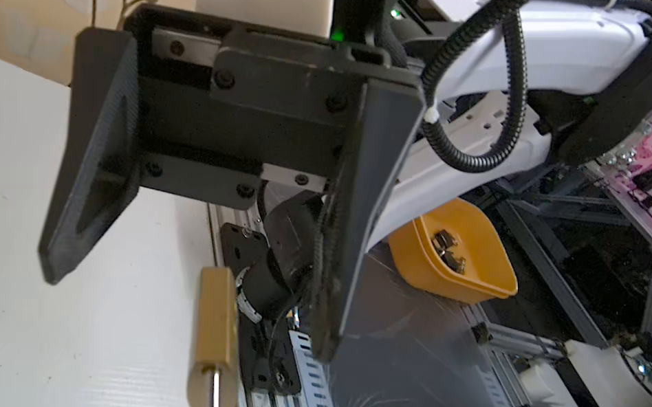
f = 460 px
Looking at pixel <564, 34> and pixel <510, 289>, what sits nearer the lens is pixel <564, 34>.
Looking at pixel <564, 122> and pixel <7, 52>, what sits nearer the lens is pixel <564, 122>.
Looking at pixel <360, 97> and pixel <278, 170>, what sits nearer the lens is pixel <360, 97>.
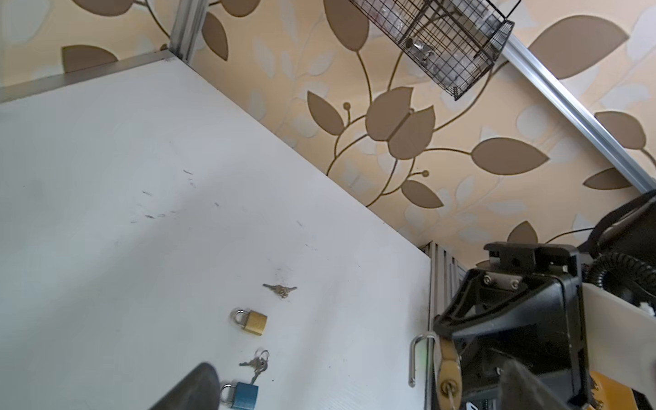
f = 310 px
Looking at pixel <74, 322> and pixel <341, 327>, what sits nearer the lens is pixel <74, 322>.
Looking at pixel <151, 106> and pixel <556, 374>, what sits nearer the lens is pixel <556, 374>.
Looking at pixel <250, 57> and pixel <120, 81>, what sits nearer the lens is pixel <120, 81>.
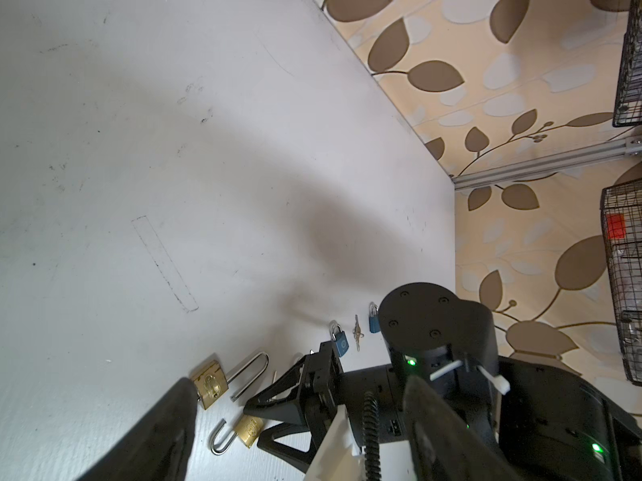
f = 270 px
Looking at pixel <47, 157> and pixel <580, 158>, what sits nearer the lens is pixel <47, 157>.
Looking at pixel <37, 128> and pixel <500, 278>, what sits nearer the lens is pixel <37, 128>.
Looking at pixel <247, 294> and pixel <401, 314>, what sits nearer the lens is pixel <401, 314>.
